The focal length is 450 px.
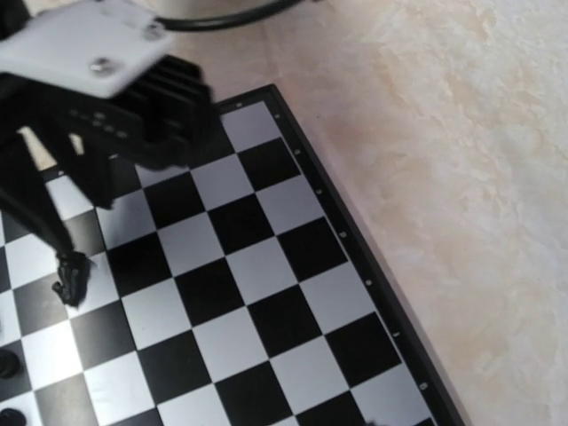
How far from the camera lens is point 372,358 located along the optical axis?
9.06 inches

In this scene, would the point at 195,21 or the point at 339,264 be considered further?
the point at 339,264

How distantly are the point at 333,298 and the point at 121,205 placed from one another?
14.0 cm

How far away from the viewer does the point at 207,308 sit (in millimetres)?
243

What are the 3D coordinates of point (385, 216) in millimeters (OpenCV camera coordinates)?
(68, 2, 286)

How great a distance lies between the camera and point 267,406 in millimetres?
220

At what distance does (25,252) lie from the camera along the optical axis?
0.257m

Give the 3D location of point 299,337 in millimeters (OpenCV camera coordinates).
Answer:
(10, 66, 236)

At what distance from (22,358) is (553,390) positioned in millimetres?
308

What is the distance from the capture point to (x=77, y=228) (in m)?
0.264

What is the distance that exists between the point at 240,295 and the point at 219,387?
0.051m

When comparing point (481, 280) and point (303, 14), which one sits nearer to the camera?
point (481, 280)

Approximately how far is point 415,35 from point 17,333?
1.207 ft

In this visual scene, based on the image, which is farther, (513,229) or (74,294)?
(513,229)

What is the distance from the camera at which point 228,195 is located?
0.274 m

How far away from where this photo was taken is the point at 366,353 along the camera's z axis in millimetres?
232

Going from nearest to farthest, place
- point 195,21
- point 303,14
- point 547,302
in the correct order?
point 195,21
point 547,302
point 303,14

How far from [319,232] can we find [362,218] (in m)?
0.037

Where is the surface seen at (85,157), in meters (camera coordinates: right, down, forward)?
(-0.099, -0.028, 0.219)

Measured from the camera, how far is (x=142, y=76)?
13.6 centimetres

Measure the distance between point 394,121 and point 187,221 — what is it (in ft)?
0.538

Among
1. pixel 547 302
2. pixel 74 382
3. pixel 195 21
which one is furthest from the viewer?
pixel 547 302

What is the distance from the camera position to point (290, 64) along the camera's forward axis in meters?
0.344
